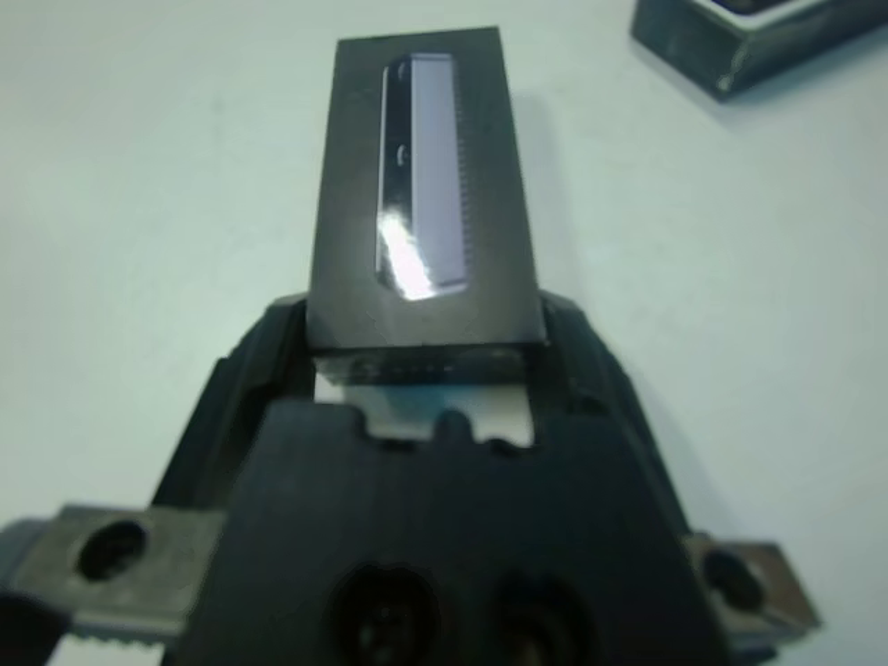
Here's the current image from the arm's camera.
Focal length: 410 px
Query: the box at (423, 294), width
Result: 5.5 centimeters
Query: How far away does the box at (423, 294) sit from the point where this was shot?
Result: 9.9 centimeters
